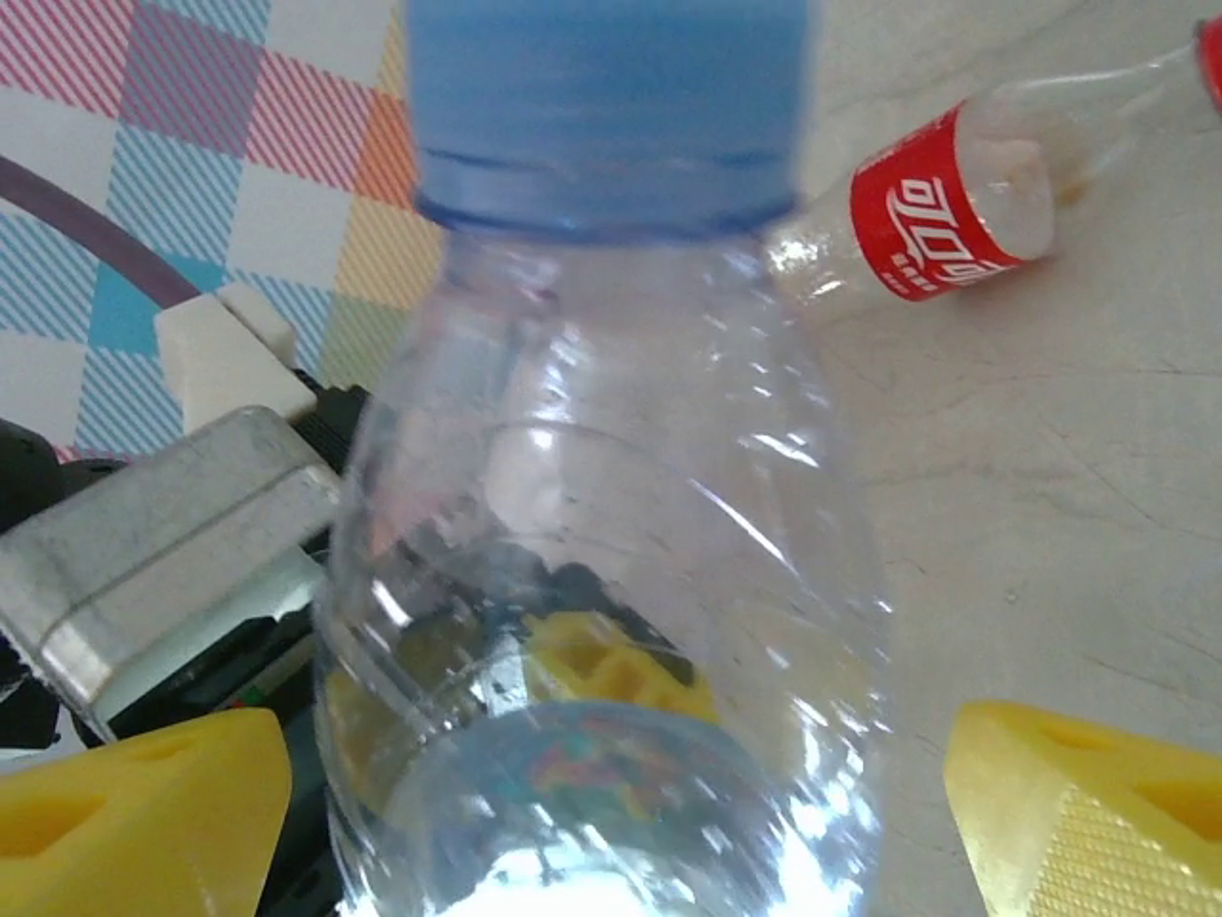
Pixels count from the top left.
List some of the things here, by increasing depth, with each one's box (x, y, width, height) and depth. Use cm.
- clear plastic bottle: [769, 17, 453, 285]; 25.0 cm
- plastic bottle red label: [850, 107, 172, 195]; 26.7 cm
- colorful checkered cloth: [0, 0, 437, 453]; 60.6 cm

